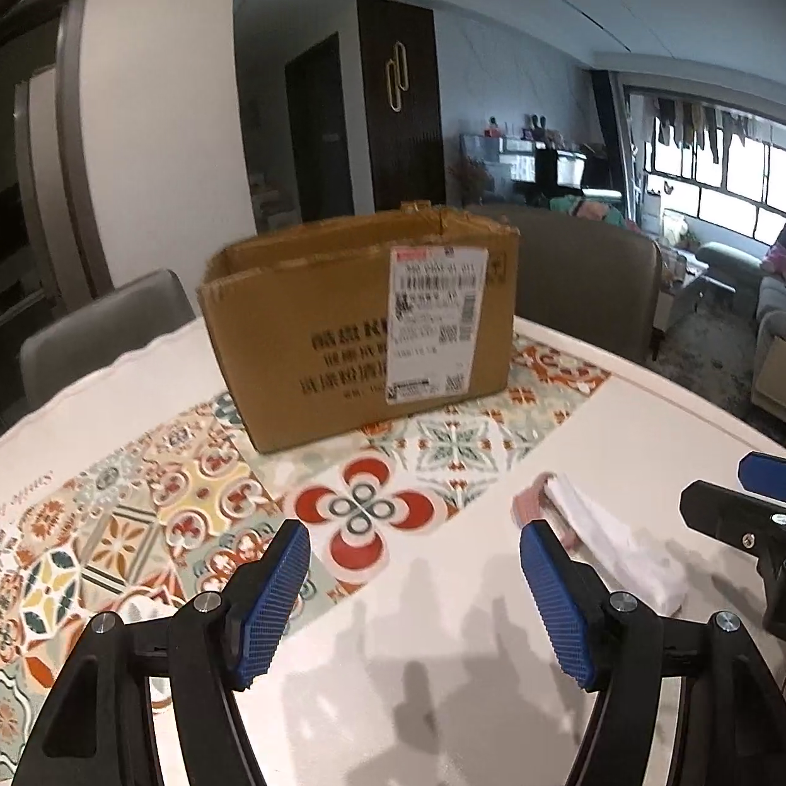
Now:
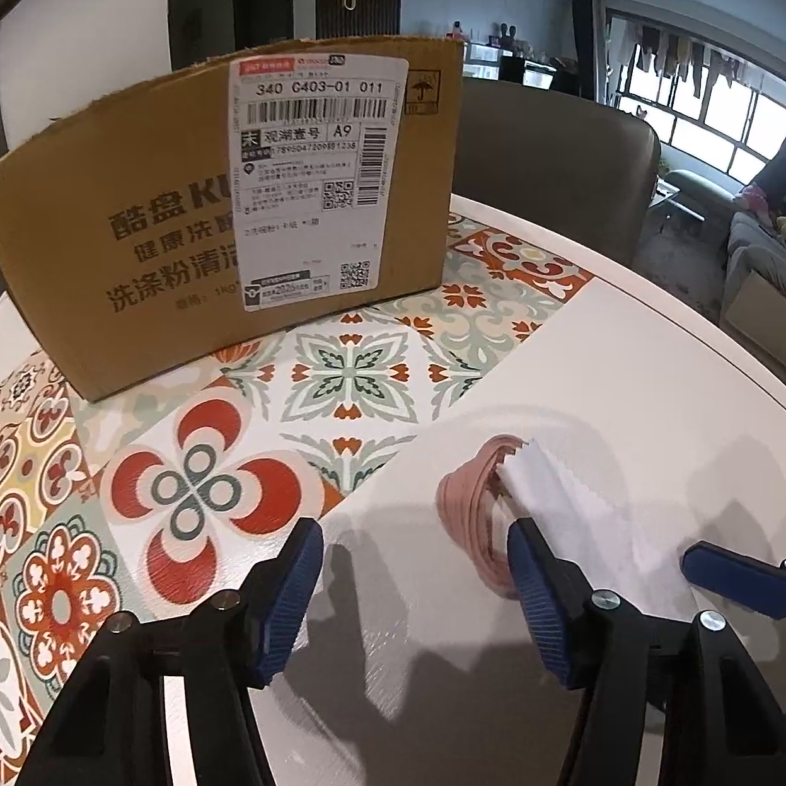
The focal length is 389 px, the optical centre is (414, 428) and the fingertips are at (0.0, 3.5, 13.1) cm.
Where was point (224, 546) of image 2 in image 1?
[387, 538]
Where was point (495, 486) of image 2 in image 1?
[544, 502]
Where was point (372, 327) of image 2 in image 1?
[465, 417]
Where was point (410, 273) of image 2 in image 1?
[487, 382]
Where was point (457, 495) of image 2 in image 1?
[523, 504]
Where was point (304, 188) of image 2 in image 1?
[429, 329]
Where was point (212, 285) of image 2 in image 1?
[369, 385]
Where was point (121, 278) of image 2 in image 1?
[312, 374]
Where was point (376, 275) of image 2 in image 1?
[467, 384]
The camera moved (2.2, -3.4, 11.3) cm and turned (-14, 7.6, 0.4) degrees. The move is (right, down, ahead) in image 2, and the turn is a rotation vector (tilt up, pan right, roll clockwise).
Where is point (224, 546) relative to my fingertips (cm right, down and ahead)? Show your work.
Match in image 1: (387, 538)
Lens distortion: too large to triangulate
Depth by eye ≈ 12.8 cm
Right of the camera ≈ -7.1 cm
Down from the camera ≈ 4.4 cm
From the fingertips = (right, down, depth) - fingertips = (-7.1, 4.4, 12.8) - (0.0, 3.5, 13.1) = (-7.1, 0.9, -0.3) cm
Between the fingers? no
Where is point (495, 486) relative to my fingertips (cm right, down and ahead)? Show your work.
Match in image 1: (544, 502)
Lens distortion: small
Without the rotation = (544, 502) rotated by (14, -7.6, -0.4) degrees = (487, 404)
Shift in y = 404 - 486 = -82 px
Pixels from centre = 404 - 428 = -24 px
Depth = (focal length * move down - pixels from centre * move ahead) / shift = (389 * (-3.4) - (-24) * 11.3) / (-82) = (-1322.6 - (-271.2)) / (-82) = -1051.4 / (-82) = 12.8 cm
Right of the camera = (x - centre x) * depth / focal length = (495 - 414) * 12.8 / 389 = 2.7 cm
Down from the camera = (y - centre y) * depth / focal length = (486 - 428) * 12.8 / 389 = 1.9 cm
From the fingertips = (right, down, depth) - fingertips = (2.7, 1.9, 12.8) - (0.0, 3.5, 13.1) = (2.7, -1.6, -0.3) cm
Between the fingers? maybe
